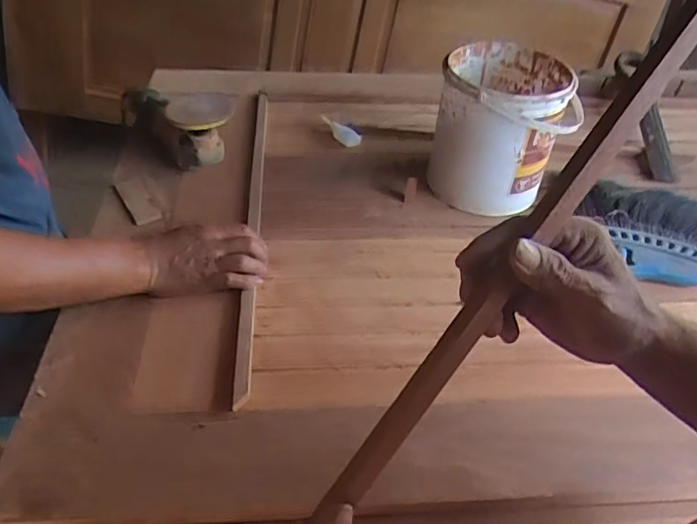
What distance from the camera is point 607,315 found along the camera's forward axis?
344 millimetres

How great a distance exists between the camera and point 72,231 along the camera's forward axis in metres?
2.358

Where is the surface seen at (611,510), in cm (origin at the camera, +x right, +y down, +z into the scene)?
(25.7, 24.3, 55.9)

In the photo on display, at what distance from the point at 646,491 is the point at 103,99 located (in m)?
2.000

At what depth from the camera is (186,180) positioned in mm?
869

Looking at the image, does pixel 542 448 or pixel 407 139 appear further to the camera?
pixel 407 139

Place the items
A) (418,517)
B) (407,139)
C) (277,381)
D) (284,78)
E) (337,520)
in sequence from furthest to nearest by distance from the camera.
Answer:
(284,78)
(407,139)
(277,381)
(418,517)
(337,520)

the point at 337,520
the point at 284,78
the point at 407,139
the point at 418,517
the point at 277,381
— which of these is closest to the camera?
the point at 337,520

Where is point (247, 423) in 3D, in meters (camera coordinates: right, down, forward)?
(-0.102, 0.162, 0.574)

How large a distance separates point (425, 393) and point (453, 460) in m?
0.228

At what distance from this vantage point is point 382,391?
0.622 m

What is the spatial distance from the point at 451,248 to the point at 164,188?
17.26 inches

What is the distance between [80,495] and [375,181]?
584 millimetres

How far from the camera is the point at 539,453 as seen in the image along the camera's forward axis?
0.568 meters

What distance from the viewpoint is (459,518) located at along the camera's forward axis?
1.765 feet

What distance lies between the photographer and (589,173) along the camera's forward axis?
350mm

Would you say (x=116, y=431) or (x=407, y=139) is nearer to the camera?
(x=116, y=431)

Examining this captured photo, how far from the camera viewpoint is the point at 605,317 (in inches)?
13.55

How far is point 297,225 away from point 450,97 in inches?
10.68

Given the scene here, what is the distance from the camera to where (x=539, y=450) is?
570 millimetres

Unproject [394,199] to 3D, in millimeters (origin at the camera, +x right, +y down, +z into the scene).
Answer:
(69, -93, 853)

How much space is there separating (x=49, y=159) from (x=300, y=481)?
1999 millimetres

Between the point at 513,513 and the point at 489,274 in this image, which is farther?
the point at 513,513
